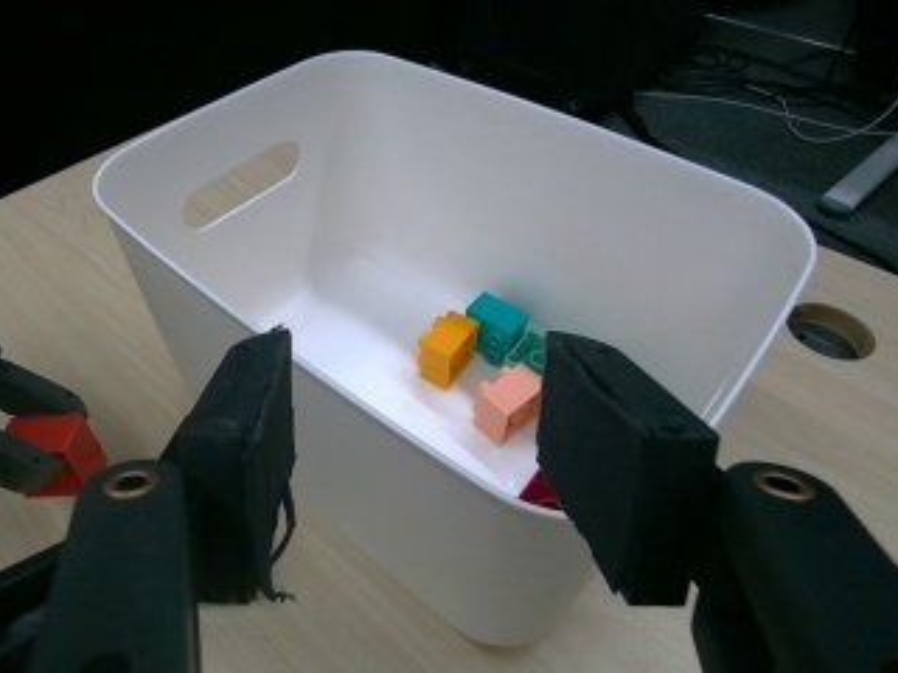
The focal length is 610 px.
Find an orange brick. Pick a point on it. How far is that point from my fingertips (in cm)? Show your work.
Where the fingertips would meet: at (411, 371), depth ~ 11.2 cm
Orange brick: at (444, 349), depth ~ 33.5 cm
Ahead = object depth - fingertip depth = 33.5 - 11.2 = 22.3 cm
Right of the fingertips ~ 3.6 cm
Down from the fingertips ~ 0.1 cm
Distance = sqrt(ahead**2 + right**2 + down**2) = sqrt(22.3**2 + 3.6**2 + 0.1**2) = 22.6 cm
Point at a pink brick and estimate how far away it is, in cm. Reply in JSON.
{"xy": [506, 402], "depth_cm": 31.1}
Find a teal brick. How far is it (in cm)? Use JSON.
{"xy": [498, 329], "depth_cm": 34.7}
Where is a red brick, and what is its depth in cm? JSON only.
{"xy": [79, 452], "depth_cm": 24.9}
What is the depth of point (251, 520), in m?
0.072
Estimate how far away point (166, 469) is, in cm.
6.9
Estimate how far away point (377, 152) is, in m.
0.369
